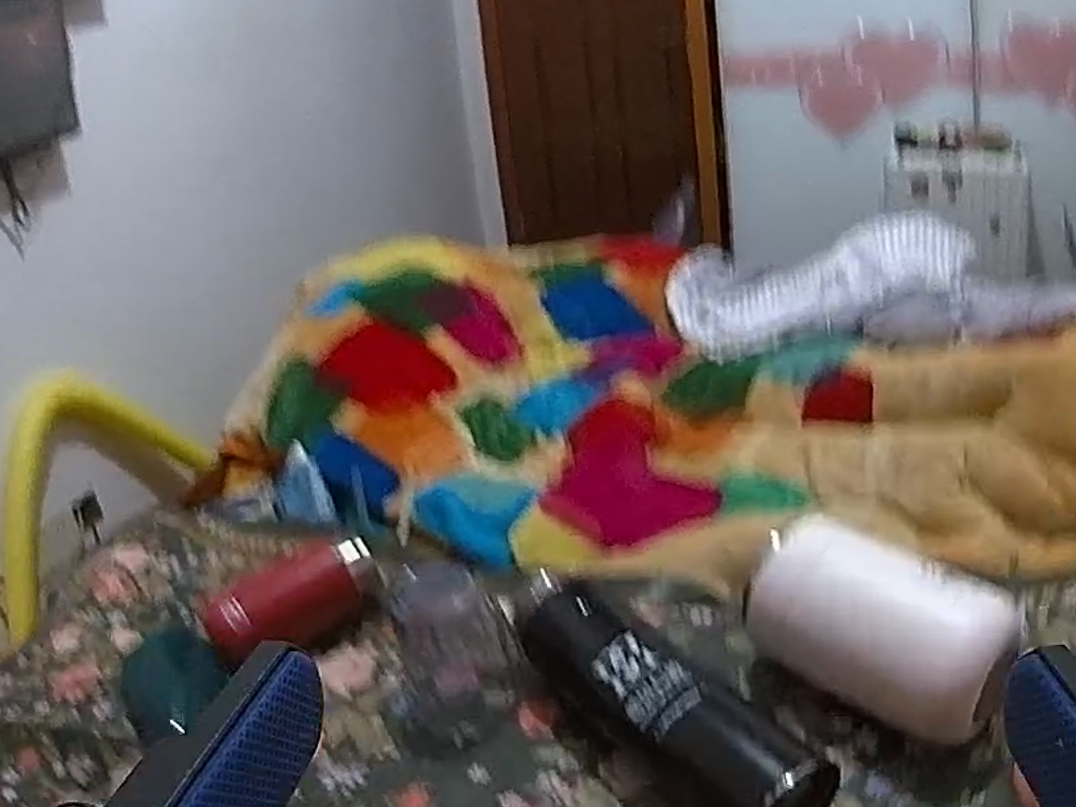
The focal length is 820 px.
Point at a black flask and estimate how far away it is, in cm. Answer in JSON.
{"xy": [682, 723], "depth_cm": 35.9}
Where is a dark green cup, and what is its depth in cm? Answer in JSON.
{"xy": [174, 683], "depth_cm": 40.1}
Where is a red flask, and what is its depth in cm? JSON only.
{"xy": [286, 597], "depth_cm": 49.2}
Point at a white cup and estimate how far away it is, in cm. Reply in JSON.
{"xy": [880, 630], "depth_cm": 38.1}
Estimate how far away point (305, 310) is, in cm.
106.5
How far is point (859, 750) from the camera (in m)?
0.398
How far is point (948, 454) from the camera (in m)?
0.730
